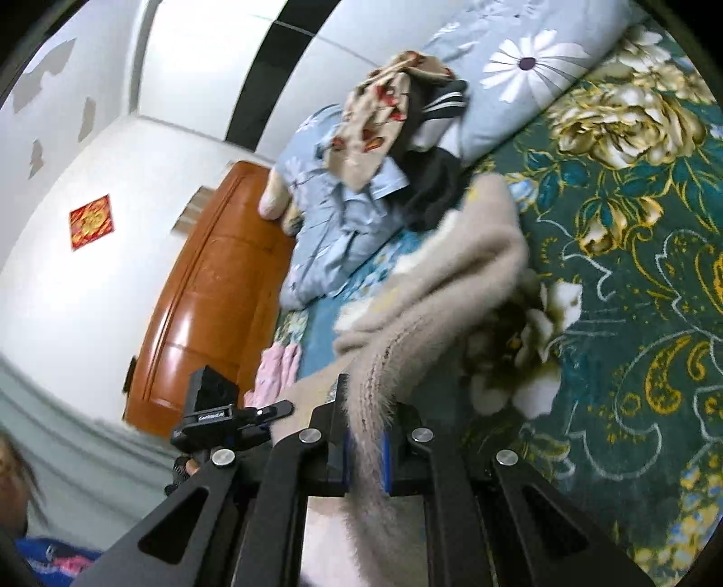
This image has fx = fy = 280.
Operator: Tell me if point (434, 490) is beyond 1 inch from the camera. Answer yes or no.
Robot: Yes
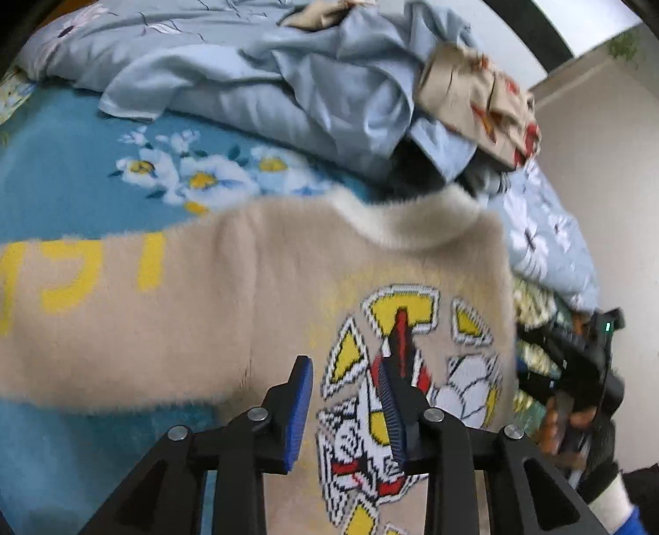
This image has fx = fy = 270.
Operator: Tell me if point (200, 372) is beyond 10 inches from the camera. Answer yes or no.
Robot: No
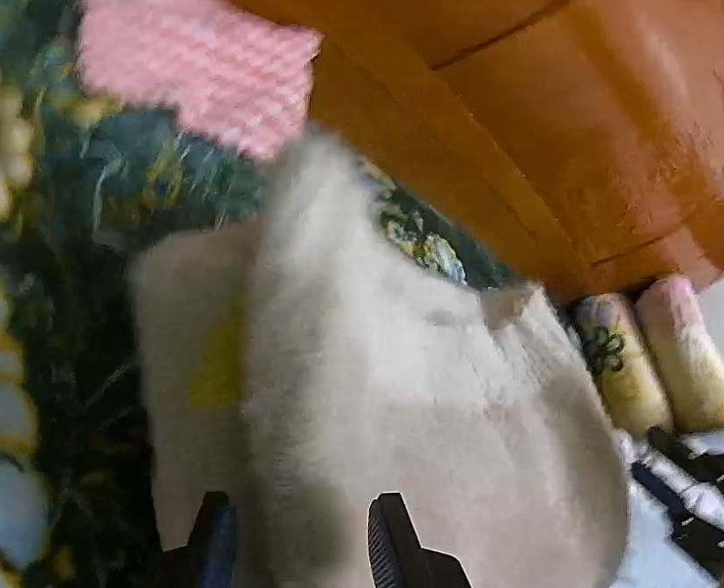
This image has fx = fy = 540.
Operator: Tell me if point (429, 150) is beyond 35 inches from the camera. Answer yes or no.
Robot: No
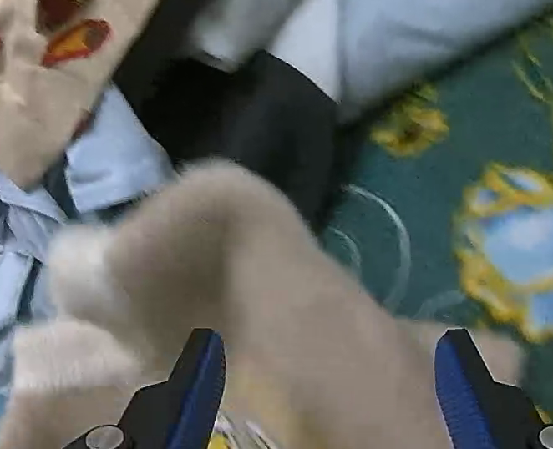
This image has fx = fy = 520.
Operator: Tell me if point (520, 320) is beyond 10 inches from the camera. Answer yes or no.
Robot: No
